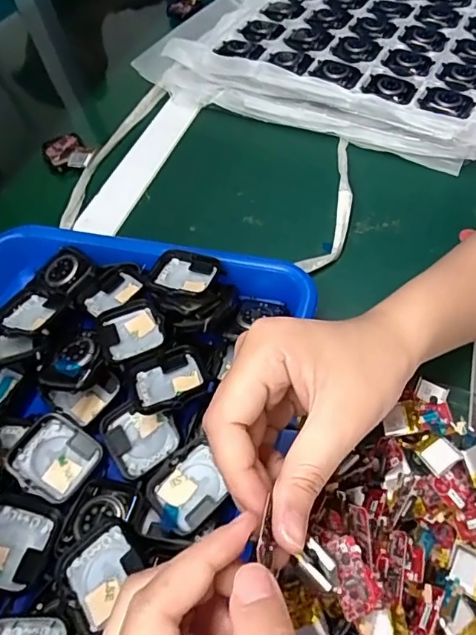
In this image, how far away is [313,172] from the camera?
1.510ft

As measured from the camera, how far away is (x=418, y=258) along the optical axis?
380 millimetres

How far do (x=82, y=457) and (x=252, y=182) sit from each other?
0.26 m

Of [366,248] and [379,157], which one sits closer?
[366,248]

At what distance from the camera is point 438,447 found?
0.28m

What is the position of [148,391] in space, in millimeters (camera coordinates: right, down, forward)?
(-46, 39, 313)

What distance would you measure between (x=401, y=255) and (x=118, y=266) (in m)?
0.21

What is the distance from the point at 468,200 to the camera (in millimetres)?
393

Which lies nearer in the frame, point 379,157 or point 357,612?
point 357,612

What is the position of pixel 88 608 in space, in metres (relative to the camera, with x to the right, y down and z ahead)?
(-0.063, 0.129, 0.265)

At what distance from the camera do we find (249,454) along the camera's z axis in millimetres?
209

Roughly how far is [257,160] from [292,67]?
0.10 metres

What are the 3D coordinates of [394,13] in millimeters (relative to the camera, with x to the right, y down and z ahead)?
(167, -323, 483)

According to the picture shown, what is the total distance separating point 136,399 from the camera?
0.31 m

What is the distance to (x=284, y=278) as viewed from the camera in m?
0.34

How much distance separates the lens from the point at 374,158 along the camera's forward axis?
440 mm

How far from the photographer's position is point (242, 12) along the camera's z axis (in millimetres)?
529

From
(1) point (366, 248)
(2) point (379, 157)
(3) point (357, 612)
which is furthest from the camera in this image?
(2) point (379, 157)

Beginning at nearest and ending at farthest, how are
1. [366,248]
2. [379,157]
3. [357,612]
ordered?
[357,612] → [366,248] → [379,157]

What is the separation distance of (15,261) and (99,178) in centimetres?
12.2

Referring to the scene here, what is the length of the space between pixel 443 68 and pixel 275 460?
15.33 inches

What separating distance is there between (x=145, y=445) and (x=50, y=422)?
0.05 m
